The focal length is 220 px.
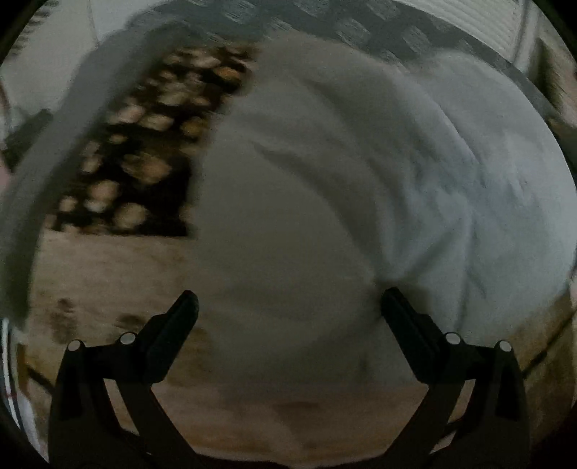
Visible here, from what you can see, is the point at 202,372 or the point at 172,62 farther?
the point at 172,62

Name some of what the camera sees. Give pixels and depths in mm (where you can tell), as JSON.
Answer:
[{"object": "dark floral blanket", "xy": [144, 152], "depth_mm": 203}, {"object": "cream patterned blanket", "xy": [108, 274], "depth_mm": 140}, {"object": "grey cushion", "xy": [72, 126]}]

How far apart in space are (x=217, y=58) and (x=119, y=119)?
21.1 centimetres

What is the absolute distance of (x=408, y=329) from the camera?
8.2 cm

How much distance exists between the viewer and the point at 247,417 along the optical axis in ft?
0.320

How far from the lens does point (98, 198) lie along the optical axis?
0.555 feet

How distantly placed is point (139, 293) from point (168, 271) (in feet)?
0.101

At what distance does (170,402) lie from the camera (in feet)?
0.317

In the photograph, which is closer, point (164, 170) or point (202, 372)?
point (202, 372)

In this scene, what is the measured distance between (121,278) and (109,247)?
0.116ft

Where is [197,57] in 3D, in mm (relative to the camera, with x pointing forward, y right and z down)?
(306, -175, -336)

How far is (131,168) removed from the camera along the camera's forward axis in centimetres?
19.0

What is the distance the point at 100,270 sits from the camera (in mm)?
140

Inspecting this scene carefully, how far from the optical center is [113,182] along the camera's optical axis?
179mm

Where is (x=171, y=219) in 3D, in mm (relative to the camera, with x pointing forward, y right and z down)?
(168, -97, -10)

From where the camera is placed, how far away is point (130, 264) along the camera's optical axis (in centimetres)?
14.6

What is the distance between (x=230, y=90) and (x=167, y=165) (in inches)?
6.44

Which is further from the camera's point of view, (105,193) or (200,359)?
(105,193)
